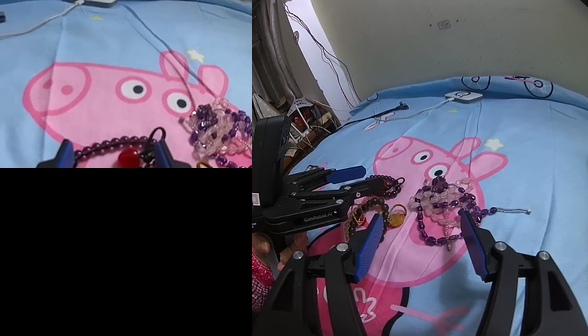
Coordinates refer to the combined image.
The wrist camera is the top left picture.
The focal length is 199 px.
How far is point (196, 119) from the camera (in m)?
0.164
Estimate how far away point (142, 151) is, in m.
0.139
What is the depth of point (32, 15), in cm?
28.2
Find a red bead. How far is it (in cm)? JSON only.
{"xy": [127, 157], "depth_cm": 13.1}
